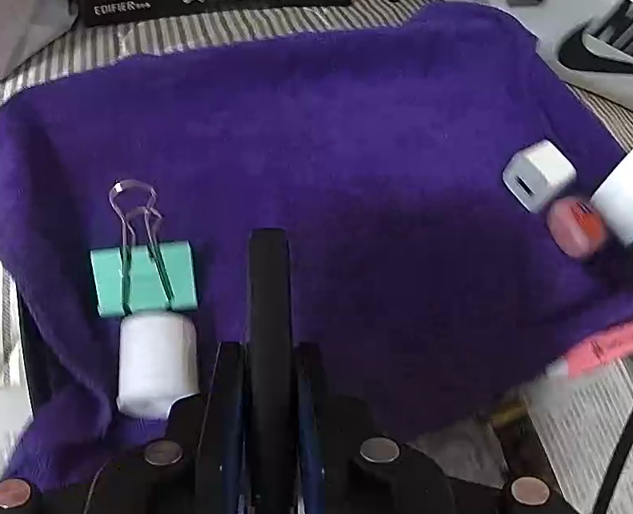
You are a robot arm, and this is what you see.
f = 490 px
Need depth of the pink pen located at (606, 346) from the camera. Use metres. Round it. The pink pen located at (606, 346) has a depth from the camera of 0.21 m.
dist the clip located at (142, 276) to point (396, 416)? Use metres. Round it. The Euclidean distance from the clip located at (142, 276) to point (396, 416) measures 0.12 m.
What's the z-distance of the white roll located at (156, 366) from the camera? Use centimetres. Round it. The distance from the camera to the white roll located at (156, 366) is 16 cm.
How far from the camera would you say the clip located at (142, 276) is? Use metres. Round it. From the lens, the clip located at (142, 276) is about 0.19 m away.
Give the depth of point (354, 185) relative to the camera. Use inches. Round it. Point (354, 185) appears at a camera distance of 10 in.
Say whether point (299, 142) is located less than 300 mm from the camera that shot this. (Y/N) Y.
